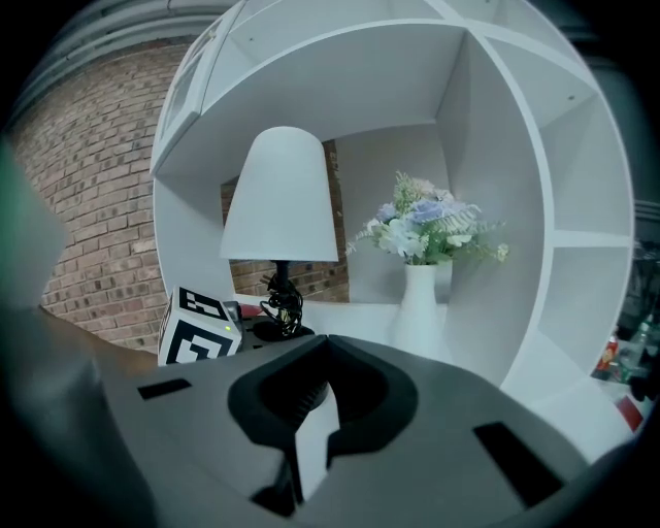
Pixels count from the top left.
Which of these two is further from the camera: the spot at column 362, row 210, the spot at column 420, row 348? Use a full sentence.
Comparing the spot at column 362, row 210 with the spot at column 420, row 348, the object at greater depth is the spot at column 362, row 210.
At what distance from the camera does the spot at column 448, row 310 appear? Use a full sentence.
The distance between the lens and the spot at column 448, row 310 is 29.2 cm.
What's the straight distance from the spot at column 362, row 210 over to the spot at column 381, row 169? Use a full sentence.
As the crow flies, the spot at column 362, row 210 to the spot at column 381, row 169 is 23.4 cm.
